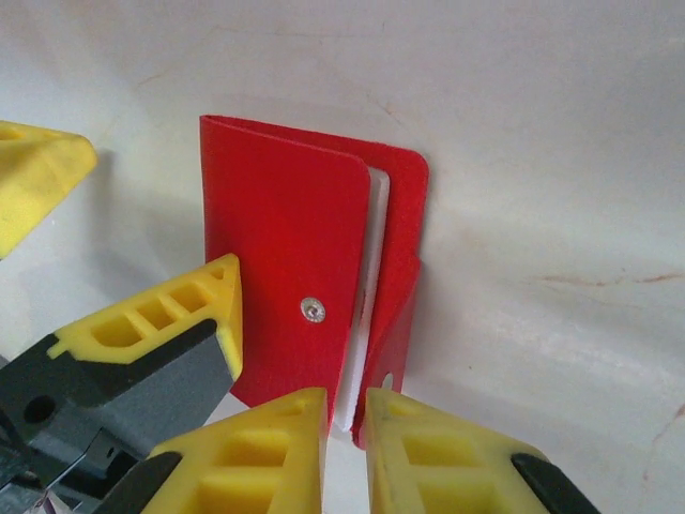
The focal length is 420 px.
1. What's the length of the vector from the card holder at <280, 258> to the point at <429, 215>? In mm, please. No need to be exact.
49 mm
2. What's the length of the vector from the point at <192, 127> to the point at <444, 256>? In mm, please. No need to be exact.
109 mm
3. What's the length of the vector from the point at <44, 55> to the point at <214, 267>? In mm, please. No need to be exact.
157 mm
4. What's the length of the vector from the point at <94, 307> to the point at <50, 314>? In mm, please. No need to be exact.
68 mm
5. Depth of the card holder at <280, 258> from the viewer? In mm, please. No need to be exact.
137 mm
6. Which of the point at <94, 307> and the point at <50, 314> is at the greater distance from the camera?
the point at <50, 314>
